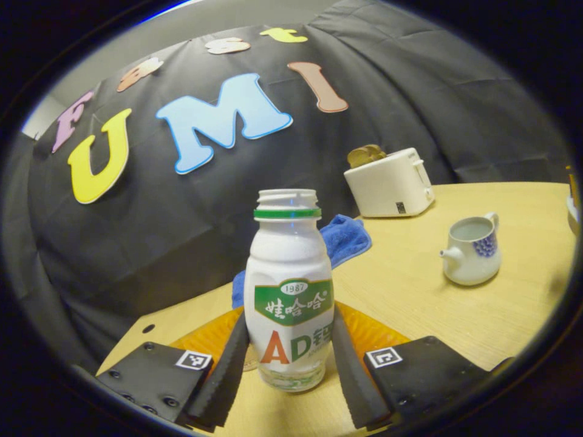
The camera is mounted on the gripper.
Give me the direct distance from pixel (231, 122) to pixel (291, 323).
a) 23.3 inches
b) 41.9 inches
a)

5.5 inches: is pixel (300, 320) farther than that from the camera?
a) Yes
b) No
b)

From the camera, how far is pixel (291, 323)?
a) 0.6 inches
b) 1.9 inches
c) 3.6 inches
d) 1.1 inches
c)

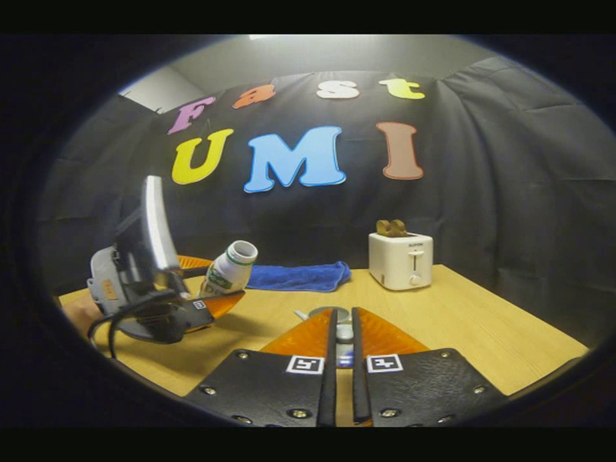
Give me the direct distance from pixel (496, 194) to pixel (301, 339).
a) 28.8 inches
b) 73.5 inches
c) 46.0 inches
a)

22 inches: is pixel (223, 148) farther than that from the camera?
a) No
b) Yes
b)

From the camera, how far is pixel (496, 194)?
a) 17.3 inches
b) 35.3 inches
a)

